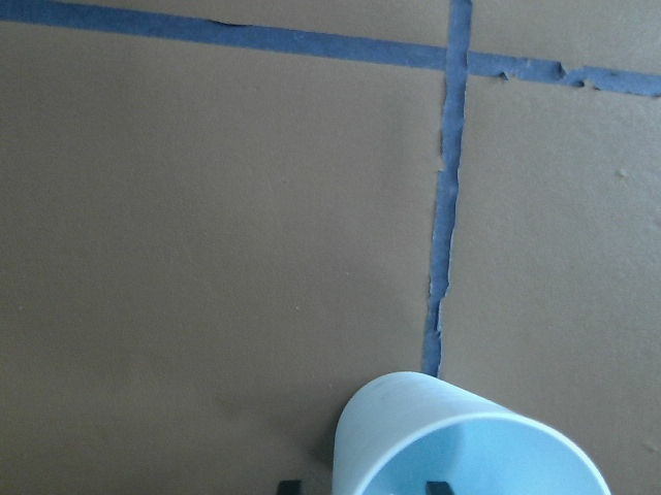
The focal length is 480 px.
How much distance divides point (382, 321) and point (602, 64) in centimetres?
14.9

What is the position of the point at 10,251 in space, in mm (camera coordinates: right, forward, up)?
(-125, 187, 0)

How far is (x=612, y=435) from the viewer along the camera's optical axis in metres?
0.215

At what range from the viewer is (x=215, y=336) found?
196 mm

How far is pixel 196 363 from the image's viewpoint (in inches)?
7.69

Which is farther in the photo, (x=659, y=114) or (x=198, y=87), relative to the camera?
(x=659, y=114)

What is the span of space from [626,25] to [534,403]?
0.568 feet

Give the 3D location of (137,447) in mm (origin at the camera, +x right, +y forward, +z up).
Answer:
(-78, 193, -79)

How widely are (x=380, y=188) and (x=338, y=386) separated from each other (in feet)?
0.279

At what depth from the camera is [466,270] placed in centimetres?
20.7

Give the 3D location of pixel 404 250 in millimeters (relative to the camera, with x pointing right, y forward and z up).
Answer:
(31, 204, 0)

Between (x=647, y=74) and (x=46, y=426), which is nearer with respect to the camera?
(x=46, y=426)

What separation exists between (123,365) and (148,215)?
0.061 m

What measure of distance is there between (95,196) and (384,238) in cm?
11.8

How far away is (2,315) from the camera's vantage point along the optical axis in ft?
0.614

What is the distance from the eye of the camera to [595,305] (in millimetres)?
213

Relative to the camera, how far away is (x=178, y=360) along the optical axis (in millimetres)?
195

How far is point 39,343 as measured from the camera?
0.189 metres

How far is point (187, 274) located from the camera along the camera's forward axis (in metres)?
0.194

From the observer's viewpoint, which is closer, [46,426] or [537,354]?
[46,426]

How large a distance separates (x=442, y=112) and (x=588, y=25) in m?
0.078
